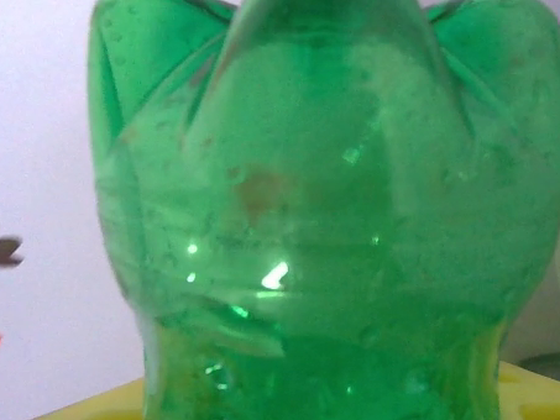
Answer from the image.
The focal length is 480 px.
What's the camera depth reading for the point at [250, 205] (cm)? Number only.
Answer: 6.3
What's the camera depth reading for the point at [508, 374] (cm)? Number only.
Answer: 7.9
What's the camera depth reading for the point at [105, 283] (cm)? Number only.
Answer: 33.2
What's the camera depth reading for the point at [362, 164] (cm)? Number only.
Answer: 6.3
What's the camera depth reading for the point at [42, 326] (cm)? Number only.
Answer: 34.3
